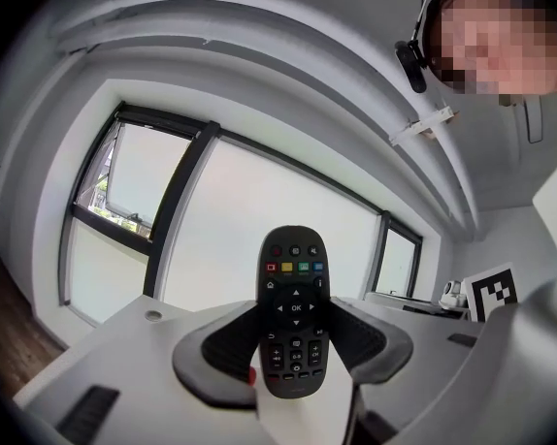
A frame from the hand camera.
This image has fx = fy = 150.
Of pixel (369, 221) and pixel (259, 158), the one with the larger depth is pixel (369, 221).
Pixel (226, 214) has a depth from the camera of 93.6 cm.
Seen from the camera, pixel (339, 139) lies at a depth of 81.7 cm.
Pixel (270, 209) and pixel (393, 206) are 110.7 cm apart.
